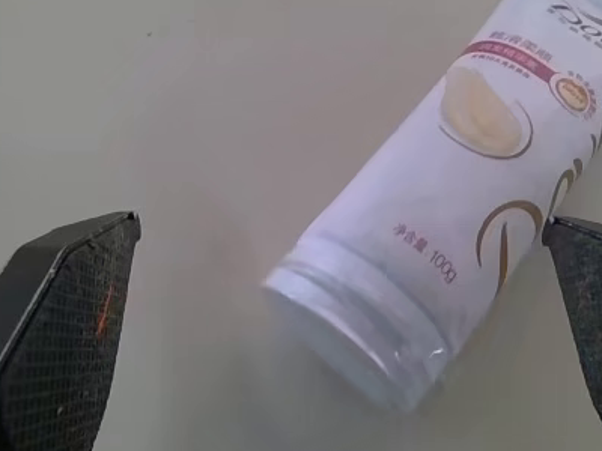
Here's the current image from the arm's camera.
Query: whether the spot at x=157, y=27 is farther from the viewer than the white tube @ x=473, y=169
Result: yes
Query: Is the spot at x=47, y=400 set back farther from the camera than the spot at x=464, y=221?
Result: no
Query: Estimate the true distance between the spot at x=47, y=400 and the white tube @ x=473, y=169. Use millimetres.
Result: 94
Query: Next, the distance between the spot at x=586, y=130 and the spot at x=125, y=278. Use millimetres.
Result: 110
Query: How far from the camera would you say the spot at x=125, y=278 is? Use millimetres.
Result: 95
